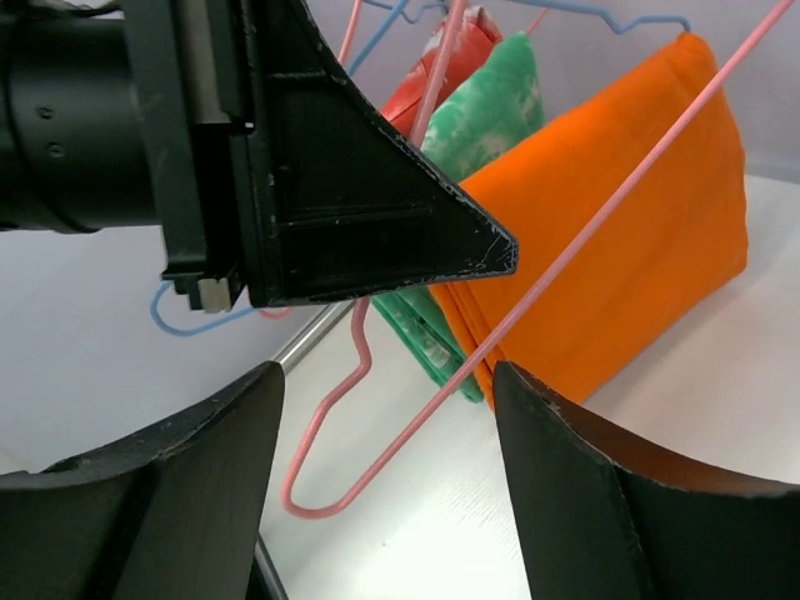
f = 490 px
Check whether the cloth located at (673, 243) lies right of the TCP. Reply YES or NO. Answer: YES
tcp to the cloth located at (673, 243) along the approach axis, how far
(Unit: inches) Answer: 8 in
